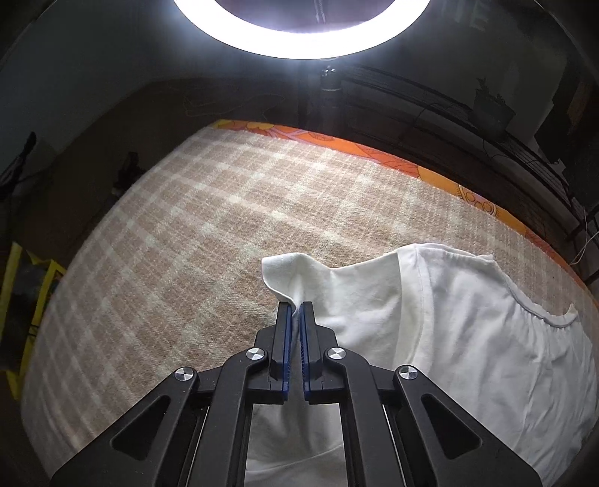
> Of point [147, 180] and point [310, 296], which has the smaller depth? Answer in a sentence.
Point [310, 296] sits closer.
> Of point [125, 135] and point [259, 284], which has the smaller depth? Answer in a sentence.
Point [259, 284] sits closer.
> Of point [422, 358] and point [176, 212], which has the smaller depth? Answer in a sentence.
Point [422, 358] sits closer.
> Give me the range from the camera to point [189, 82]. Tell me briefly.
Looks like 1142 mm.
